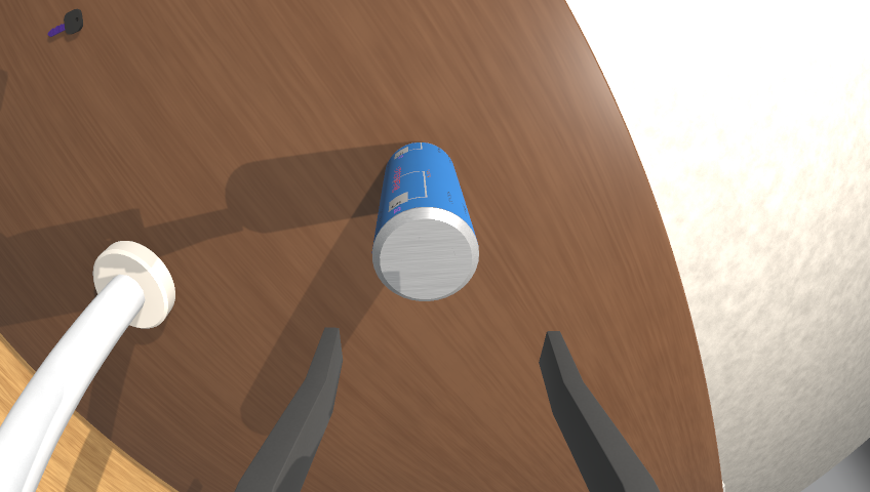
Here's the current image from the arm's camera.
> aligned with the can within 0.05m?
yep
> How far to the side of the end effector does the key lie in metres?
0.30m to the left
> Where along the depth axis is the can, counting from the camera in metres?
0.20m
